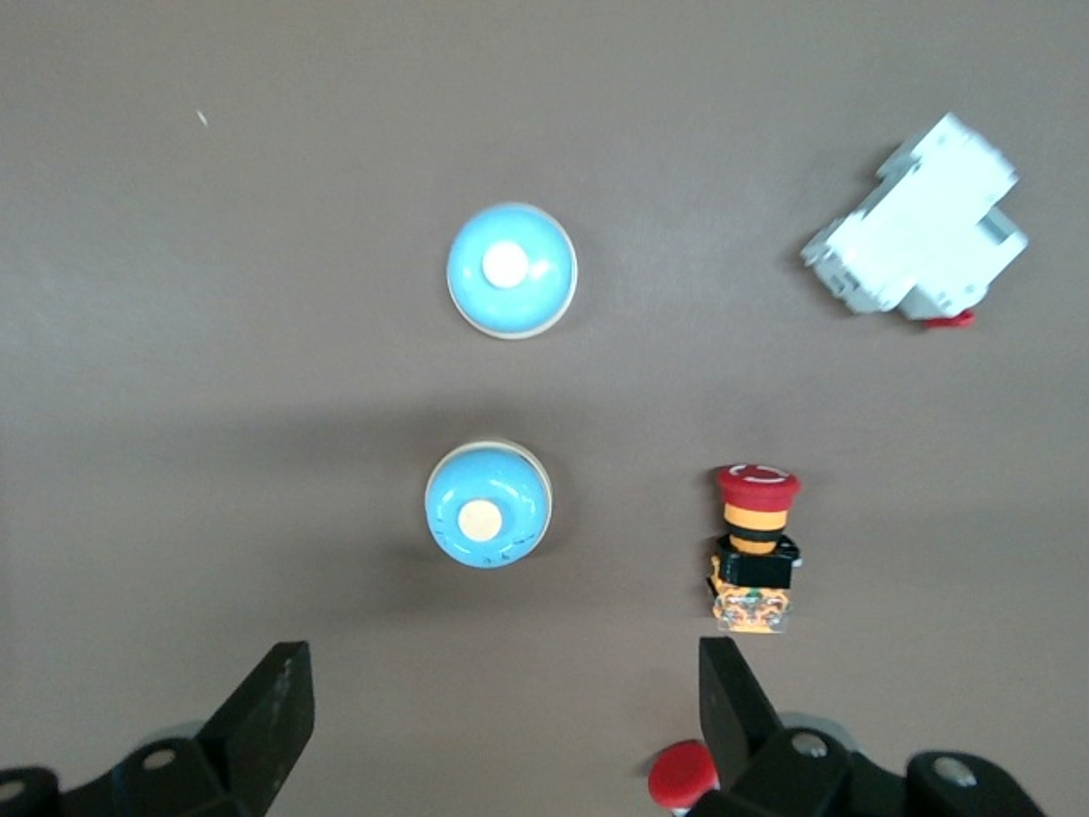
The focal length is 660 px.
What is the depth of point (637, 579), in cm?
34.2
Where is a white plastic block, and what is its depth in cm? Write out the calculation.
Pixel: (919, 223)
Edge pixels: (876, 186), (987, 291)
Apparent size = √((987 - 876)² + (291 - 186)²) = 153 px
Actual size ≈ 6.7 cm
Distance = focal length · actual size / apparent size = 660 · 6.7 / 153 = 28.9 cm
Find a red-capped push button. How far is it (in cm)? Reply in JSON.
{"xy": [758, 545], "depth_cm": 31.2}
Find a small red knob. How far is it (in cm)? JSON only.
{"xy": [681, 778], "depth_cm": 32.9}
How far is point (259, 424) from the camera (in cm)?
34.1
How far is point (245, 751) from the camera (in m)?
0.116
